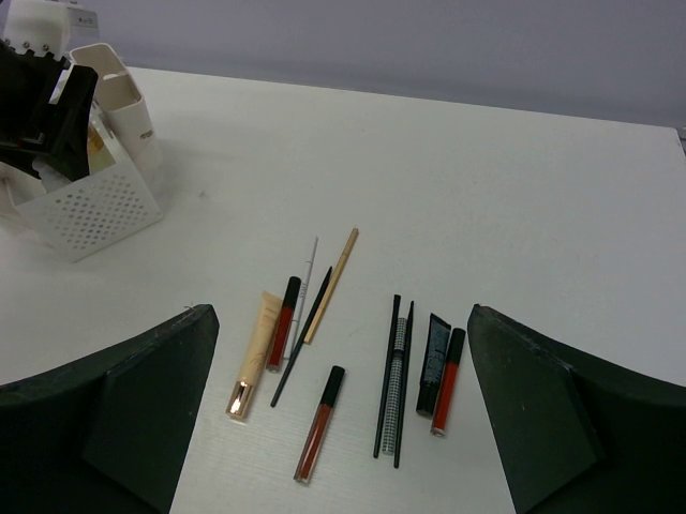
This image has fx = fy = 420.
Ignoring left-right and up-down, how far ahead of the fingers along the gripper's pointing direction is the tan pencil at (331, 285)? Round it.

about 19 centimetres

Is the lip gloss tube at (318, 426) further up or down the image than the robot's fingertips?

down

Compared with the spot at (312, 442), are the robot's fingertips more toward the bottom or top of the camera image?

top

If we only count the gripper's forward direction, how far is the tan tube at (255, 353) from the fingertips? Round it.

about 11 centimetres

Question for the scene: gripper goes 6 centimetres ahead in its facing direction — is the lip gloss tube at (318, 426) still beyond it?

nope

